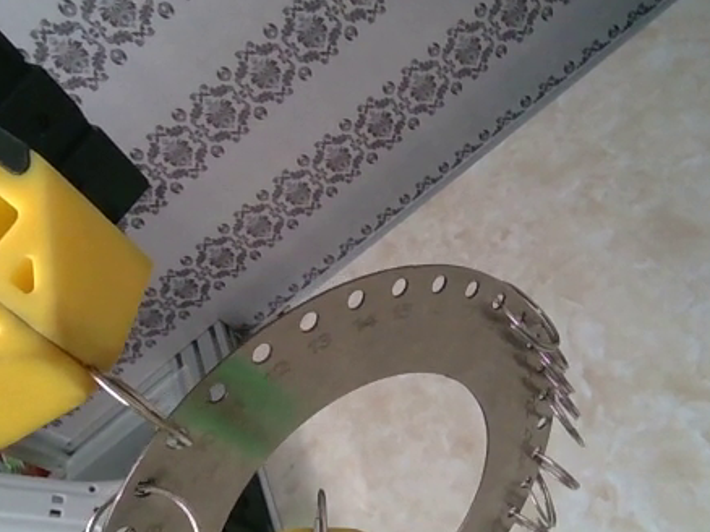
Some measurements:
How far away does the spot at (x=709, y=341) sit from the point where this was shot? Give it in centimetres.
47.7
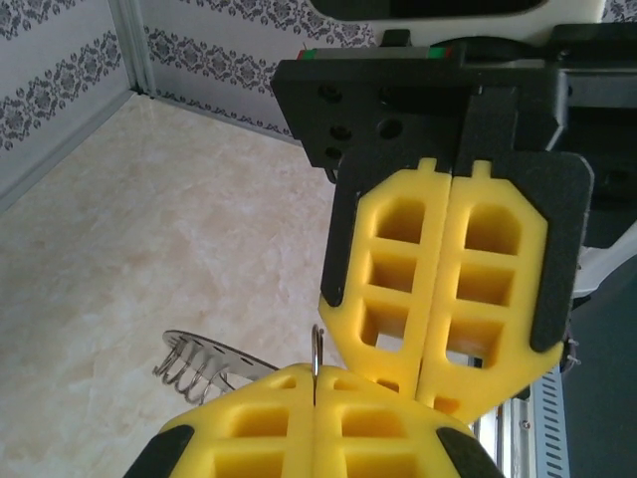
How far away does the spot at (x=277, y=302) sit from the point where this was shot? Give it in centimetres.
54.8
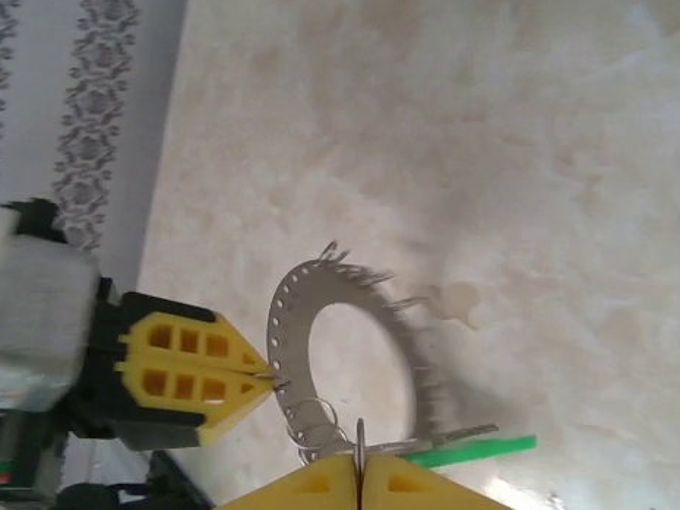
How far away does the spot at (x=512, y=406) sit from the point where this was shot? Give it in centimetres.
32.3
